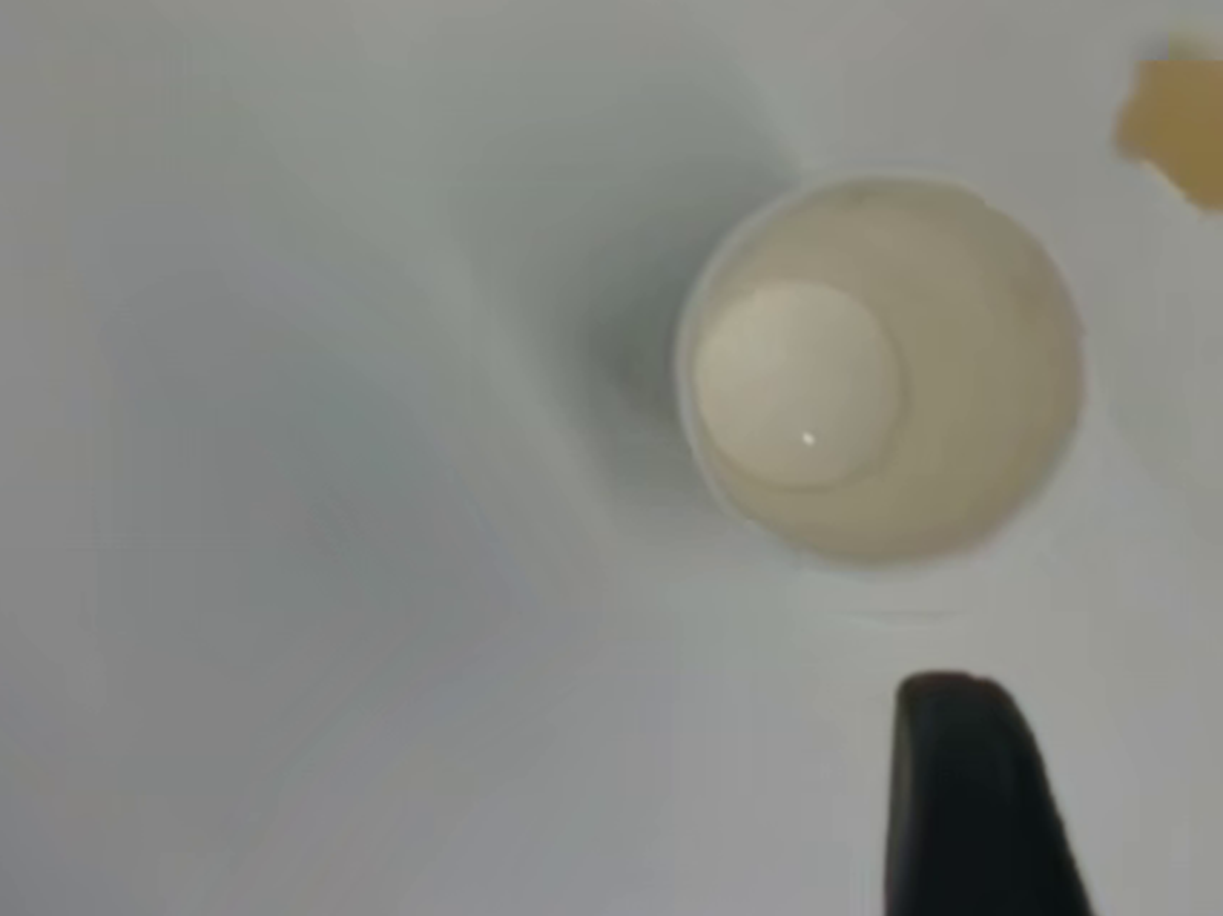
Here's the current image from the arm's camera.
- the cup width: 4.5 in
